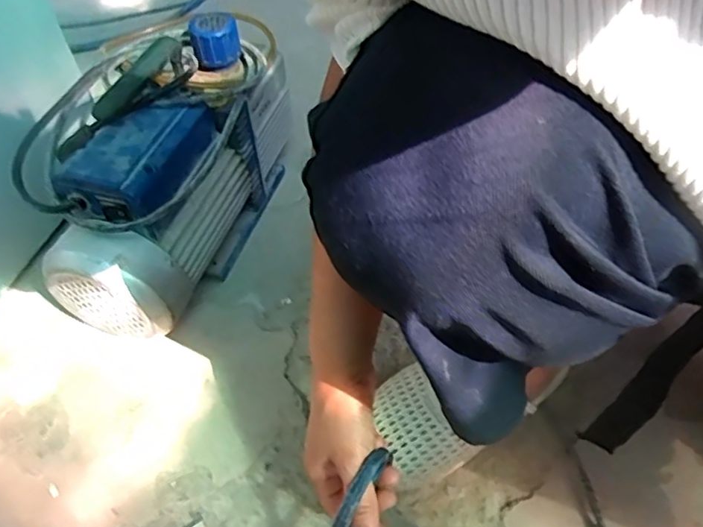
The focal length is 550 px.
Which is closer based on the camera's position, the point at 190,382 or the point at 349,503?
the point at 349,503

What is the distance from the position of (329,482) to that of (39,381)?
364mm

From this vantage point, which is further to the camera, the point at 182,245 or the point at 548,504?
the point at 182,245

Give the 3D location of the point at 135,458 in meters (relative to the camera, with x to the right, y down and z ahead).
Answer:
(-0.209, 0.189, 0.535)

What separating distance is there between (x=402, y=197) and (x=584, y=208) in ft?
0.176

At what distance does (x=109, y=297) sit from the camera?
1.779 ft

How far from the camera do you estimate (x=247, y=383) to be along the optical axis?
0.586 meters

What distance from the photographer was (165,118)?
55.9 centimetres

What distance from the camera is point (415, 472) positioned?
1.613 feet

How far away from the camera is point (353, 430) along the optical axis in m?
0.386

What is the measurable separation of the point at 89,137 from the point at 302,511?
419mm

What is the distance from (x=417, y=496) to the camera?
50.5 cm

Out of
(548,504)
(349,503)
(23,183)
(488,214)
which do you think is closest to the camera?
(488,214)

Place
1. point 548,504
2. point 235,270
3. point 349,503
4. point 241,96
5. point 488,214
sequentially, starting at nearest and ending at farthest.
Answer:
1. point 488,214
2. point 349,503
3. point 548,504
4. point 241,96
5. point 235,270

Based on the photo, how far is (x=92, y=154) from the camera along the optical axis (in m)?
0.525

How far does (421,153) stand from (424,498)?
0.423 m

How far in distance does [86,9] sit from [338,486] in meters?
1.112

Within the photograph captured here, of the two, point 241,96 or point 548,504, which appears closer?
point 548,504

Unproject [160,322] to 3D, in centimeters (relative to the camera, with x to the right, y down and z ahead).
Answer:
(-19.3, 6.0, 55.8)

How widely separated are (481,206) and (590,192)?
0.101ft

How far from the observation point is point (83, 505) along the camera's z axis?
0.509 meters

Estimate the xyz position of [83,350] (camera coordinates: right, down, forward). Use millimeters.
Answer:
(-301, 98, 619)

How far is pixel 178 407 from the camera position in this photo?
0.570m
